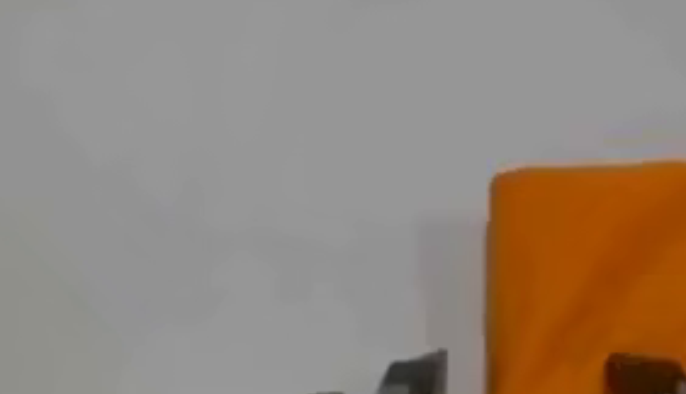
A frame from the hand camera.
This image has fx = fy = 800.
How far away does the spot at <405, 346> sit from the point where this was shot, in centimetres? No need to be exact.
24
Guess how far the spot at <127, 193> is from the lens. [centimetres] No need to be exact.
28
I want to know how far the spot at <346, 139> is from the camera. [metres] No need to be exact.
0.30
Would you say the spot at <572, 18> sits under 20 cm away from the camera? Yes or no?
no
